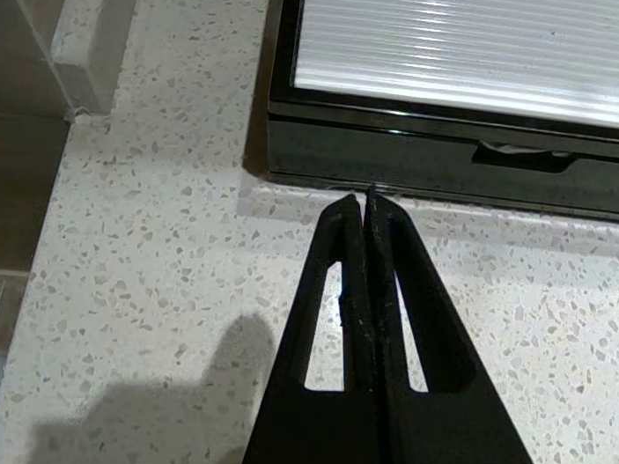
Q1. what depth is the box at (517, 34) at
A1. 24.8cm

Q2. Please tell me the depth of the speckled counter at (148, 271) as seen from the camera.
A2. 25.8cm

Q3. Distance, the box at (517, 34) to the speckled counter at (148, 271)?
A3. 19.2cm

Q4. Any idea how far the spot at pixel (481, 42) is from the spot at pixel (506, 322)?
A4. 12.6cm

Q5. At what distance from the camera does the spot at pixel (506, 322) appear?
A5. 26.6cm

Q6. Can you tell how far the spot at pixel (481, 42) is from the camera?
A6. 24.3cm

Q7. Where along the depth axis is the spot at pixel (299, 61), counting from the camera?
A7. 22.8cm

